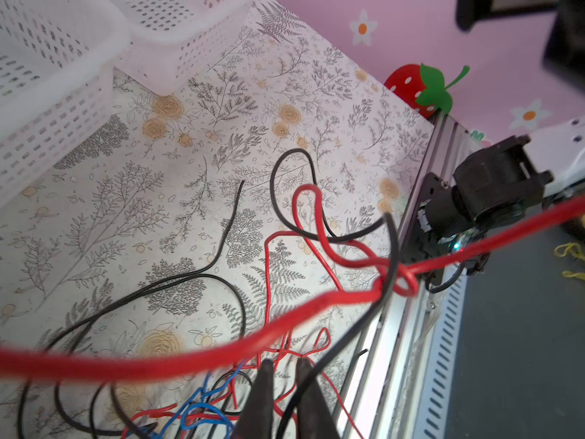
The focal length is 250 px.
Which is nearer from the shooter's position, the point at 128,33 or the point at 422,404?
the point at 128,33

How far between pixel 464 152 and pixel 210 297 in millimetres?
579

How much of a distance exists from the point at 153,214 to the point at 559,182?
44.4 cm

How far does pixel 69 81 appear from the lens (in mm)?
186

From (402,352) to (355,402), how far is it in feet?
0.29

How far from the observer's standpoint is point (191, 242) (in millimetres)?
275

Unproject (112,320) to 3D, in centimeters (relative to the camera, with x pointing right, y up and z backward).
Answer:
(-16.9, -8.9, -22.2)

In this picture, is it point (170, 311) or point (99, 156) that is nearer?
point (170, 311)

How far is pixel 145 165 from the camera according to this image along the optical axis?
0.29 metres

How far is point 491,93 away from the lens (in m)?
0.52

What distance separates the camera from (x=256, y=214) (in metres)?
0.32

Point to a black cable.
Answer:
(338, 347)

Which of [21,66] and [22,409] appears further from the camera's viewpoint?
[21,66]

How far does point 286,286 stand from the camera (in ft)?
0.96

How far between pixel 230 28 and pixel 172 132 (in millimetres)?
174

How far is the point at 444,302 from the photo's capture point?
360 millimetres

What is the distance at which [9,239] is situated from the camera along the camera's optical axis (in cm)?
22.0

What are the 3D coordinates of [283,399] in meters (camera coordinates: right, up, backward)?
(-0.010, -0.171, -0.242)
